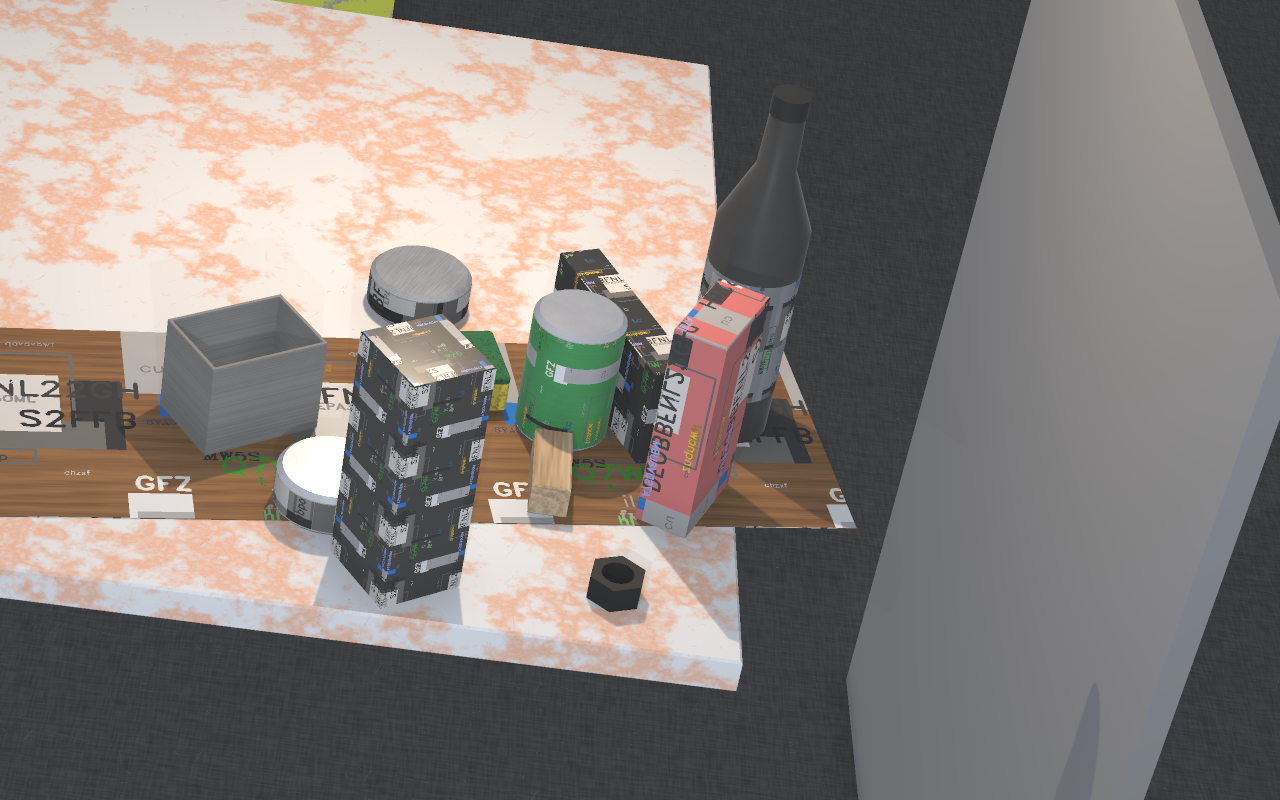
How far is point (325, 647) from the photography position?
3.244m

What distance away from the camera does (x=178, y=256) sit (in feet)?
8.022

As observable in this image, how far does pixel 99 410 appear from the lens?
2247 millimetres

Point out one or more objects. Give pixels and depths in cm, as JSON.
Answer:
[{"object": "can", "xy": [418, 285], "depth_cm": 240.6}, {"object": "box", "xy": [411, 459], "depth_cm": 203.8}]

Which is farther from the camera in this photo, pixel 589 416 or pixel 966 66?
pixel 966 66

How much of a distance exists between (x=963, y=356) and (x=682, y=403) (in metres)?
0.831

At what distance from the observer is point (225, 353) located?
2.274 metres

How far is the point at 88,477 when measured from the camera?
85.66 inches

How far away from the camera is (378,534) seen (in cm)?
208.6

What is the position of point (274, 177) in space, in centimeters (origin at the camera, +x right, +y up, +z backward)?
(-32.2, 19.6, -257.6)

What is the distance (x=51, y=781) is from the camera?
9.831ft

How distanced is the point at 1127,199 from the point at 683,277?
39.8 centimetres

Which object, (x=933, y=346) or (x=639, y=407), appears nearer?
(x=639, y=407)

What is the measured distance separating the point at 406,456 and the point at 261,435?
0.249m

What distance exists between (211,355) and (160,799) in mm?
874

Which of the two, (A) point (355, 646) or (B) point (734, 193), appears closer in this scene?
(B) point (734, 193)

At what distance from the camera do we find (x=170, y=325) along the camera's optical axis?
2.221 meters

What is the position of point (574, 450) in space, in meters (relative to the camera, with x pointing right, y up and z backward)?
(-0.052, -0.040, -2.303)
